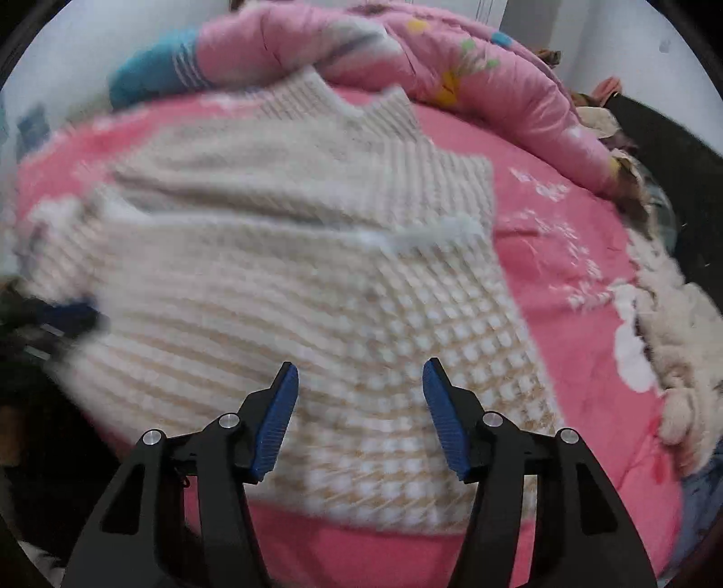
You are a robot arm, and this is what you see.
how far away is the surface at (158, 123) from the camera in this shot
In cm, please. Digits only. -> 30.3
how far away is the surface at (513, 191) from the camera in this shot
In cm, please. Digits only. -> 28.6
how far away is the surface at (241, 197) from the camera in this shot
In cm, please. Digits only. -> 17.7
